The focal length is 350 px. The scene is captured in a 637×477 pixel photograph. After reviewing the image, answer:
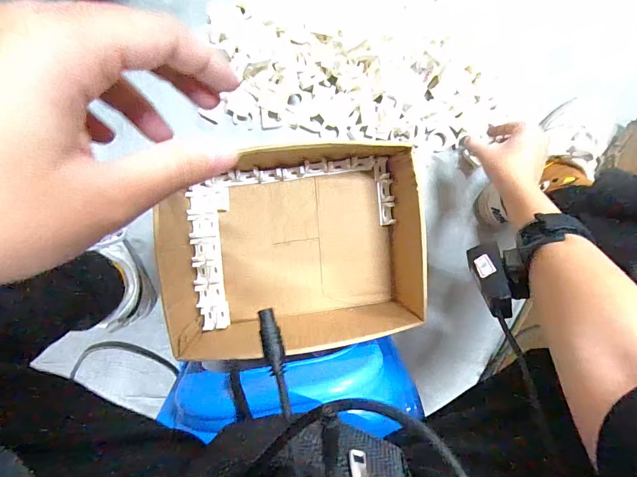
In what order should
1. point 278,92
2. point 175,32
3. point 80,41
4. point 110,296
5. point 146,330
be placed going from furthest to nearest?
point 146,330
point 278,92
point 110,296
point 175,32
point 80,41

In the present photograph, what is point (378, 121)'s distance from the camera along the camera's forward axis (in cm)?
49.9

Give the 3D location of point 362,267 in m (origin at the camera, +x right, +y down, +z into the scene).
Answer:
(0.067, 0.044, 0.529)

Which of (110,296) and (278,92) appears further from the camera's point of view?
(278,92)

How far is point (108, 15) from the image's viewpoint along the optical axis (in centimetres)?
9.7

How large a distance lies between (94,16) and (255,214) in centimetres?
41.5

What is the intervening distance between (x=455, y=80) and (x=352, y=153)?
0.561ft

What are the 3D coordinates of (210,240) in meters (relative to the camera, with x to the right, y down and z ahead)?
(-0.154, 0.003, 0.502)

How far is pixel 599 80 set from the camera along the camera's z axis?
0.517 meters

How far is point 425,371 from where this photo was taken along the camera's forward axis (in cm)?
53.8

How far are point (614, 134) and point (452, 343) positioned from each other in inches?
15.98

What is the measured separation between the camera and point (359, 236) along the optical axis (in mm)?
528

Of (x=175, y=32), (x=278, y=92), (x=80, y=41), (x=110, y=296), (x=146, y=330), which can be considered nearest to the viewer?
(x=80, y=41)

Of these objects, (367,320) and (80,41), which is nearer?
(80,41)

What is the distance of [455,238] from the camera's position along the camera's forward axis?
21.32 inches

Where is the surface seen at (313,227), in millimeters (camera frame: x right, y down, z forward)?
(-8, -16, 520)

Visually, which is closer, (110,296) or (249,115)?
(110,296)

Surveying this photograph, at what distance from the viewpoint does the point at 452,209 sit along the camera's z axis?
0.537 meters

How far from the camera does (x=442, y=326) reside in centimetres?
54.9

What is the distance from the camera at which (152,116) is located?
153mm

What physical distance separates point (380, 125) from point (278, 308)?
0.985 ft

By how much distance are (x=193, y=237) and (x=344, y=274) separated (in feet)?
0.728

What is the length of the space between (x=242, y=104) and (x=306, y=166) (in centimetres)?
12.4
